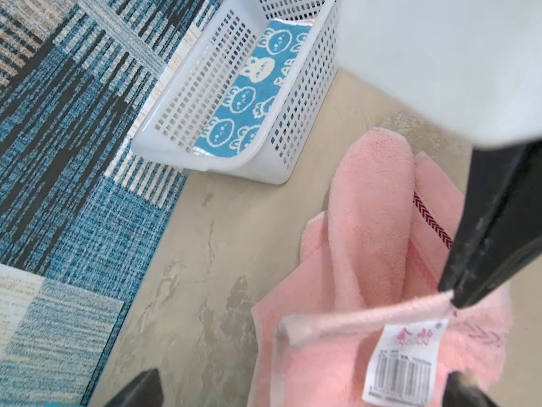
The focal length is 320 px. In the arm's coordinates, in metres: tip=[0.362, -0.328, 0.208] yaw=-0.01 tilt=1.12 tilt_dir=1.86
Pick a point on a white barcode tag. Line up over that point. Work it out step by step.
White barcode tag: at (400, 382)
Where the gripper would land: (376, 367)
Gap right in the picture: about 0.009 m
Gap up in the picture: about -0.006 m
Picture right, in the arm's axes = (cos(yaw), sin(yaw)) = (cos(-0.01), sin(-0.01)) = (1.000, -0.010)
Picture up, in the arm's axes = (-sin(yaw), cos(yaw)) = (0.010, 1.000)
Move = gap right * picture right + gap up * picture up = 0.009 * (1.000, -0.010) + (-0.006) * (0.010, 1.000) = (0.009, -0.006) m
New position = tip + move = (0.362, -0.328) + (0.009, -0.006) = (0.371, -0.334) m
Length of the move = sqrt(0.009^2 + (-0.006)^2) = 0.011 m
Already lined up (within 0.02 m)? 0.011 < 0.02, so yes
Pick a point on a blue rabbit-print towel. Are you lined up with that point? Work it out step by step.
Blue rabbit-print towel: at (233, 127)
Where the gripper would land: (376, 367)
Gap right in the picture: about -0.221 m
Gap up in the picture: about 0.309 m
Picture right, in the arm's axes = (cos(yaw), sin(yaw)) = (cos(-0.01), sin(-0.01)) = (1.000, -0.010)
Picture up, in the arm's axes = (-sin(yaw), cos(yaw)) = (0.010, 1.000)
Move = gap right * picture right + gap up * picture up = -0.221 * (1.000, -0.010) + 0.309 * (0.010, 1.000) = (-0.218, 0.311) m
New position = tip + move = (0.362, -0.328) + (-0.218, 0.311) = (0.144, -0.017) m
Length of the move = sqrt((-0.218)^2 + 0.311^2) = 0.380 m
Lined up (within 0.02 m)? 0.380 >= 0.02, so no
